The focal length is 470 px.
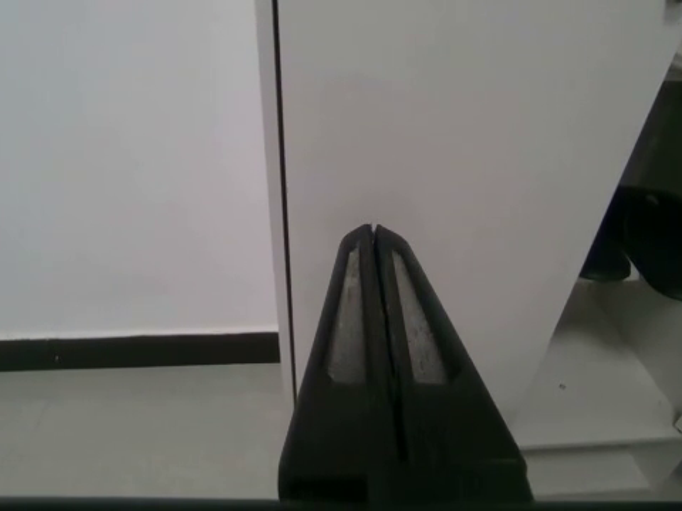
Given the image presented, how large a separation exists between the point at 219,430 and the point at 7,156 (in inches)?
16.81

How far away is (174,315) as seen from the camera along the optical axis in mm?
669

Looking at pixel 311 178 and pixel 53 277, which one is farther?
pixel 53 277

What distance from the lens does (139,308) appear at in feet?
2.153

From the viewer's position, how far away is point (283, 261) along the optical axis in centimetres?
30.0

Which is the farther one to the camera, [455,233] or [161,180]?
[161,180]

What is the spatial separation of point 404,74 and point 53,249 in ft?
1.745

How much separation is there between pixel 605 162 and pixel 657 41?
0.229ft

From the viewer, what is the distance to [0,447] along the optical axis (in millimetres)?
619

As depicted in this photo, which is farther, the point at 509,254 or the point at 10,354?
the point at 10,354

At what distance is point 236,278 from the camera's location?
638 millimetres

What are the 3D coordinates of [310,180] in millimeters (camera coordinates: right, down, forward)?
(-18, -43, 270)

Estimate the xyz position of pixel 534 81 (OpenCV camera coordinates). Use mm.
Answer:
(105, -94, 256)

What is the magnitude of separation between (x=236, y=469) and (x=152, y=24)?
1.733ft

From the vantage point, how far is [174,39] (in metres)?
0.456

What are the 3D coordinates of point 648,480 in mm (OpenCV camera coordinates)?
(394, 289, 600)

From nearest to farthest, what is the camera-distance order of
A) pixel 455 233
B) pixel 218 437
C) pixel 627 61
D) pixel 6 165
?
pixel 627 61 → pixel 455 233 → pixel 6 165 → pixel 218 437

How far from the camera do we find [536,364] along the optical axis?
0.414 m

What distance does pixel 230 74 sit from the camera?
18.84 inches

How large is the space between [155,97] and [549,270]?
0.413m

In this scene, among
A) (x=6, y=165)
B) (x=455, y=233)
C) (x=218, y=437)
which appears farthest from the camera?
(x=218, y=437)

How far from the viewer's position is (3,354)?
67.6cm

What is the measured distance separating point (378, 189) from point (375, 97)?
0.056 meters
